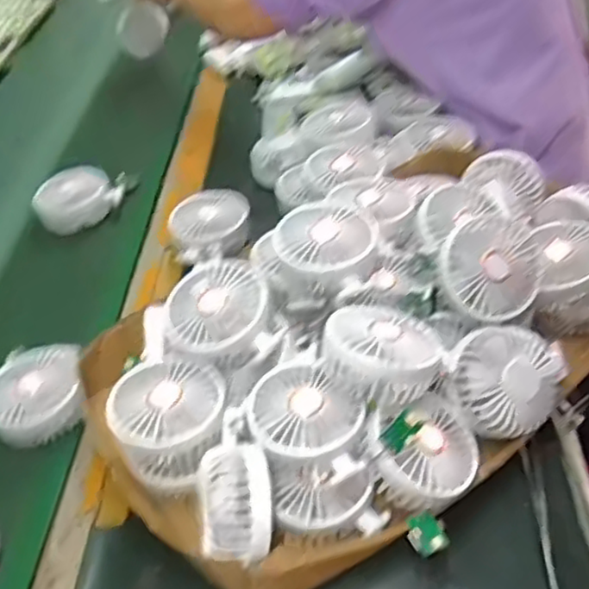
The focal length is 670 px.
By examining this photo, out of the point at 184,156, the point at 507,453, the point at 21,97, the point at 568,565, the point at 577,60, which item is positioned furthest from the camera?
the point at 21,97

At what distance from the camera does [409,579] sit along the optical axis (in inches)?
19.66

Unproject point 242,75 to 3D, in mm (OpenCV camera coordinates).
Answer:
(-78, -336, 1051)

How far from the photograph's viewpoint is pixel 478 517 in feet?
1.655

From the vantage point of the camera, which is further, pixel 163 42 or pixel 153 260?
pixel 163 42

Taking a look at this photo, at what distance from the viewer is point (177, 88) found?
3.592 feet

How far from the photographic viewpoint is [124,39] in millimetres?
1077

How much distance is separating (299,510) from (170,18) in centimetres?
90.5

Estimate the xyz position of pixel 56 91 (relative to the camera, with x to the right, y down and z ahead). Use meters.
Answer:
(-0.373, -0.318, 1.089)

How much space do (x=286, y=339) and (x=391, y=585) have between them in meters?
0.209

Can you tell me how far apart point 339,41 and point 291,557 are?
2.496 feet

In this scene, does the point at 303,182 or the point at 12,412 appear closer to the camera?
the point at 12,412

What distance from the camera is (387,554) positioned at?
511mm

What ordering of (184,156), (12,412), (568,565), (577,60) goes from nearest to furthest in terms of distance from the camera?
(568,565) → (12,412) → (577,60) → (184,156)

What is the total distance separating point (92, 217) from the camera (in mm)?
850

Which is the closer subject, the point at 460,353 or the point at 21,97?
the point at 460,353

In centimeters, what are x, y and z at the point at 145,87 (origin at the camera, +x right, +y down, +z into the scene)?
(-23.8, -33.1, 110.4)

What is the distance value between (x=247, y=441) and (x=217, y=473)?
1.40 inches

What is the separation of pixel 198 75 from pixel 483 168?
22.94 inches

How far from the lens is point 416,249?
0.600 metres

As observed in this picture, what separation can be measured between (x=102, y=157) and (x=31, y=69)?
311mm

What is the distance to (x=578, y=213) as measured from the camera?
0.619 m

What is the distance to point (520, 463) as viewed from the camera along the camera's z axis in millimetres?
539
